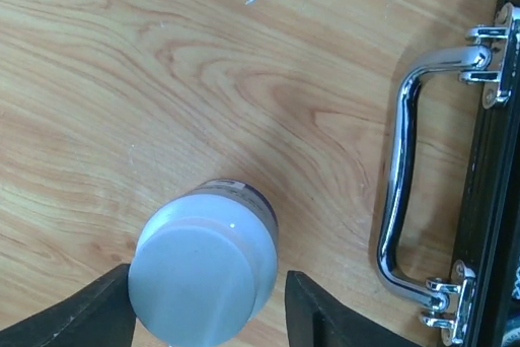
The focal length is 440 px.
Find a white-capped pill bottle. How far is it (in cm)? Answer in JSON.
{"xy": [205, 272], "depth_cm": 12.6}
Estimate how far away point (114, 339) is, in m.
0.12
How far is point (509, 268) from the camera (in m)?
0.16
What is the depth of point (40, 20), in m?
0.20
